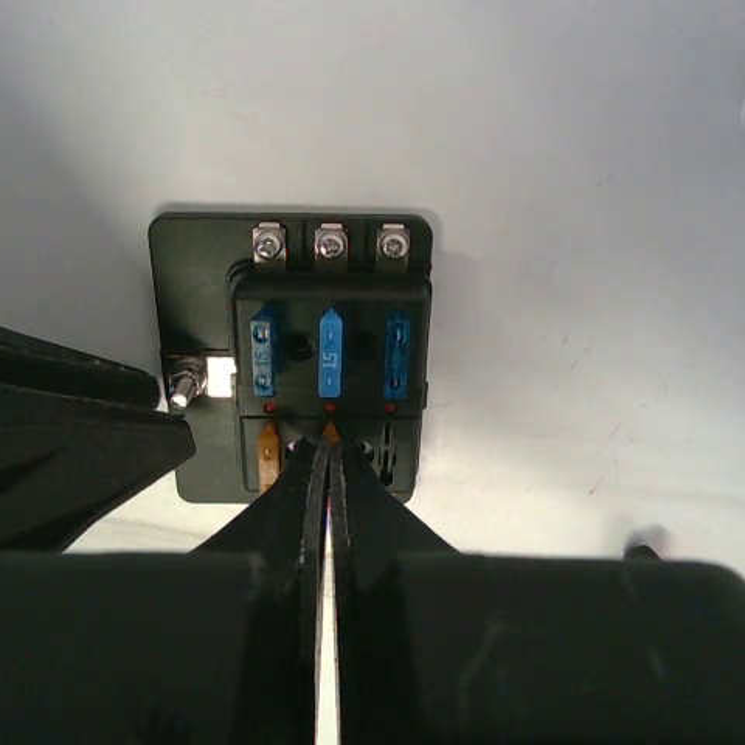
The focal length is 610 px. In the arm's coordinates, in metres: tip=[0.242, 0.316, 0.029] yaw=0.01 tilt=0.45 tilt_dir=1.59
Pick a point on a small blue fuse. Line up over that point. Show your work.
Small blue fuse: at (329, 326)
Going straight down, the gripper lands at: (317, 433)
Error right in the image ≈ 0.003 m
Error up in the image ≈ 0.032 m
Image right, in the arm's axes = (cos(yaw), sin(yaw)) = (cos(0.01), sin(0.01)) = (1.000, 0.010)
Image up, in the arm's axes = (-sin(yaw), cos(yaw)) = (-0.010, 1.000)
Move = error right · image right + error up · image up = 0.003 · (1.000, 0.010) + 0.032 · (-0.010, 1.000) = (0.003, 0.032) m
Target = tip + move = (0.242, 0.316) + (0.003, 0.032) = (0.245, 0.348) m
Distance to move = √(0.003² + 0.032²) = 0.032 m
Lined up before moving (within 0.02 m)? 0.032 ≥ 0.02, so no
